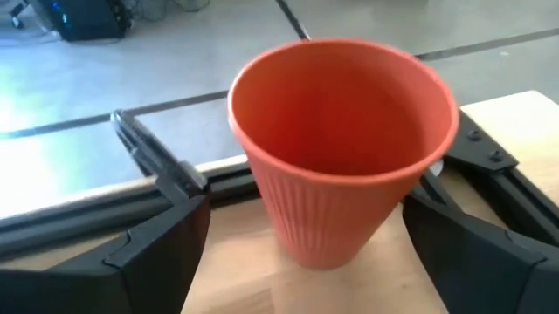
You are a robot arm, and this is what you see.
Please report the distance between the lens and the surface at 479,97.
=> 158.4 cm.
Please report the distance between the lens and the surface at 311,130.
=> 14.8 cm.
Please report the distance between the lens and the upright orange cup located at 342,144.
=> 15.3 cm.
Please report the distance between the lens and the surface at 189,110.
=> 158.9 cm.
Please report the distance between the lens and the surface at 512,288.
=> 6.3 cm.
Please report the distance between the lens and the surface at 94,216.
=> 17.1 cm.
